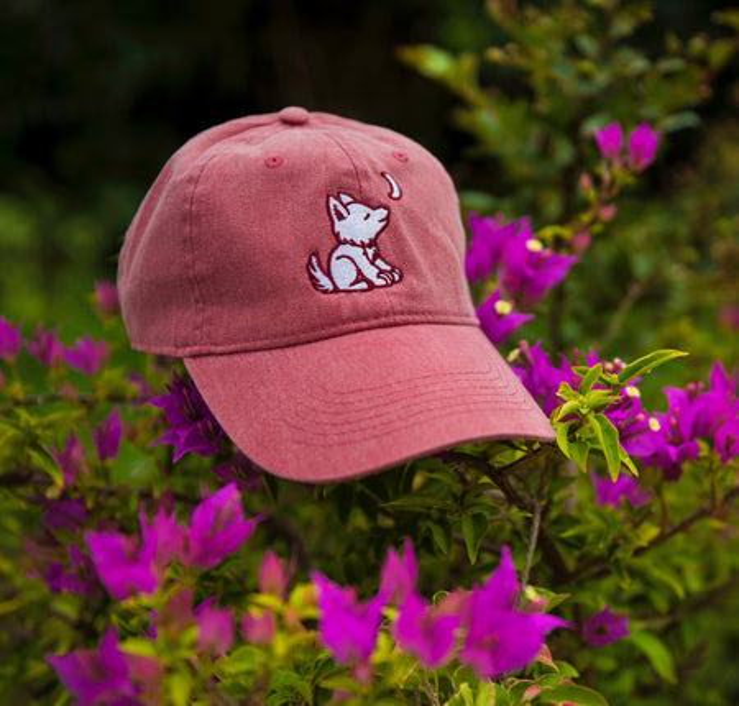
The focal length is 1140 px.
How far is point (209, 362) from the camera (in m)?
0.614
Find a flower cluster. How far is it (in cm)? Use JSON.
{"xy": [436, 624], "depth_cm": 48.4}
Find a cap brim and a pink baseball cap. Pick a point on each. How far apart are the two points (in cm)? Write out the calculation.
Cap brim: at (367, 399), depth ~ 58.4 cm
Pink baseball cap: at (319, 297), depth ~ 61.4 cm
Difference across the image ~ 5.9 cm
Depth difference = 61.4 - 58.4 = 3.0 cm
Total distance = sqrt(difference across the image**2 + depth difference**2) = sqrt(5.9**2 + 3.0**2) = 6.6 cm
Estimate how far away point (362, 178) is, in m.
0.631
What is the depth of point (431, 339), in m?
0.622
